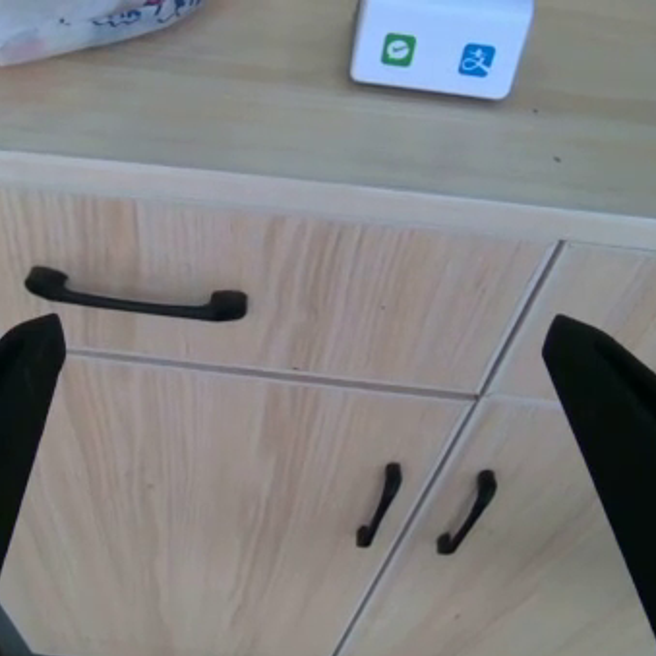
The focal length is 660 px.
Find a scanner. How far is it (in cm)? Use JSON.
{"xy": [442, 45], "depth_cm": 36.5}
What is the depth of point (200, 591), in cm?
72.4
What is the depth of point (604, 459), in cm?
11.2
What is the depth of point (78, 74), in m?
0.375
